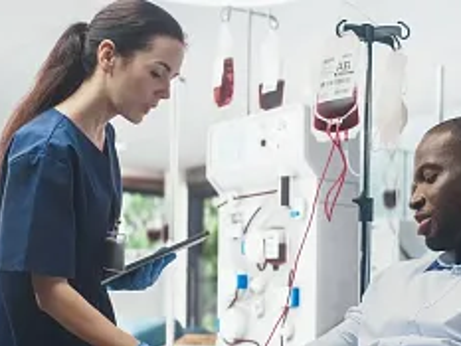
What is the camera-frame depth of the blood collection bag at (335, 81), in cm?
265.2
